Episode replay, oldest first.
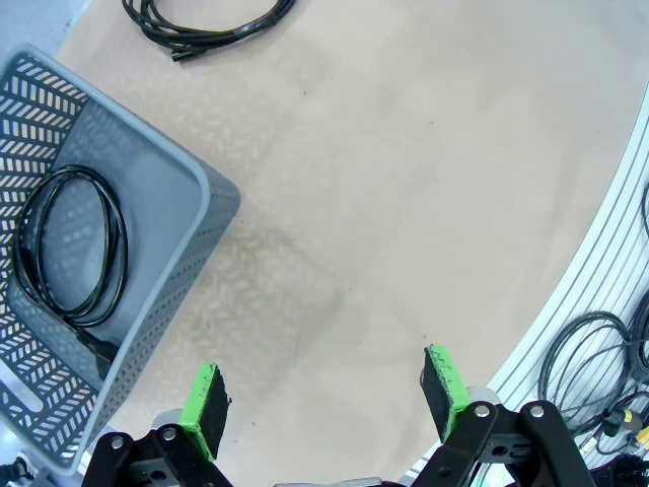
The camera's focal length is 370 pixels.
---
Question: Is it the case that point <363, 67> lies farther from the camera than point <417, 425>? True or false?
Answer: false

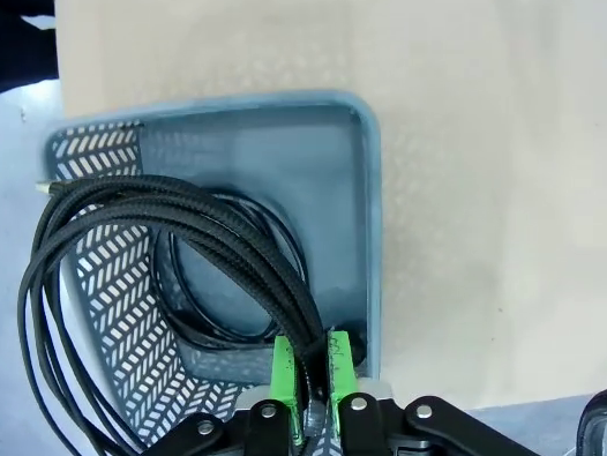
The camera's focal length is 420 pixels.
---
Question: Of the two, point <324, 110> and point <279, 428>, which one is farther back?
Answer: point <324, 110>

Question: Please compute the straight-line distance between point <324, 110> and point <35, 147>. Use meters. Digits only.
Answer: 1.503

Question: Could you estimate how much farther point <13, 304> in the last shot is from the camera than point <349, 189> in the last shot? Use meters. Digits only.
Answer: 1.364

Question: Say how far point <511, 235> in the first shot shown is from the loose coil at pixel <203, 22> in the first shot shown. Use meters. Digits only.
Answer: 0.362

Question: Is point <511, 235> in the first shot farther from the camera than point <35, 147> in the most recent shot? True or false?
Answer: false

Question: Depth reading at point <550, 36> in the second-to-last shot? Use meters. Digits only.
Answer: 0.293

